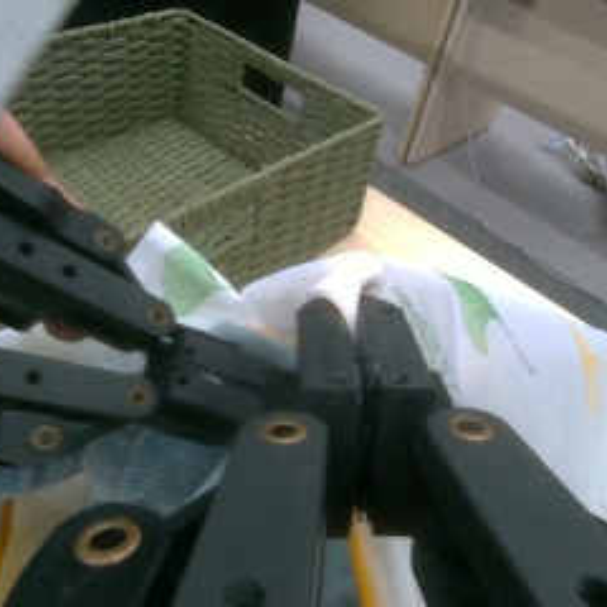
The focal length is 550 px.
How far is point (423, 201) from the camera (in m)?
1.792
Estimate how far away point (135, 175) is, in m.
0.535
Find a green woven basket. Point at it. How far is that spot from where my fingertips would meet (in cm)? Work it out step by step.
Where the fingertips would meet: at (338, 336), depth ~ 11.2 cm
Green woven basket: at (170, 150), depth ~ 57.4 cm
Forward = object depth - fingertip depth = 57.4 - 11.2 = 46.2 cm
Right of the fingertips ~ -13.8 cm
Down from the fingertips ~ -16.7 cm
Distance = sqrt(forward**2 + right**2 + down**2) = sqrt(46.2**2 + (-13.8)**2 + (-16.7)**2) = 51.0 cm
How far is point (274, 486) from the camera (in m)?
0.060
